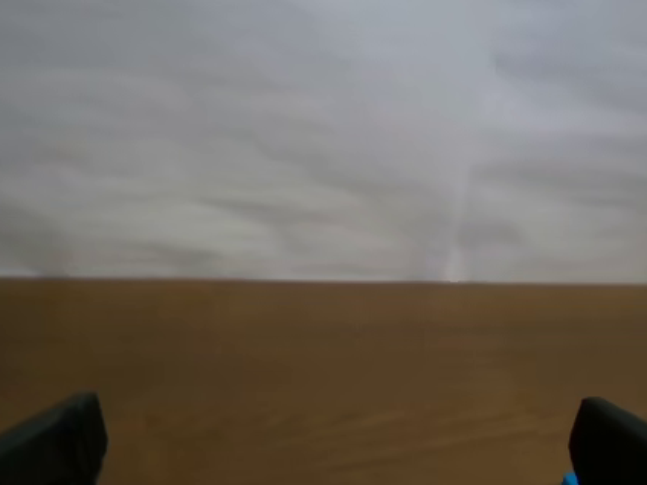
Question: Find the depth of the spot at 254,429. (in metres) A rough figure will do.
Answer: Roughly 0.42 meters.

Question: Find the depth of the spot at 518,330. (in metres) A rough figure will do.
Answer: Roughly 0.60 meters.

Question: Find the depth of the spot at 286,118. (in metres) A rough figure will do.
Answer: Roughly 0.60 meters.

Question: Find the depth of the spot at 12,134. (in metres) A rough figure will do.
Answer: Roughly 0.57 meters.

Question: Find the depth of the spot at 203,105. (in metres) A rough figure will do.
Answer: Roughly 0.58 meters.

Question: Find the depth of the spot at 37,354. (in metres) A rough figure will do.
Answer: Roughly 0.50 meters.

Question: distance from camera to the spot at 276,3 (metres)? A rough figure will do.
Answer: It's about 0.55 meters away.

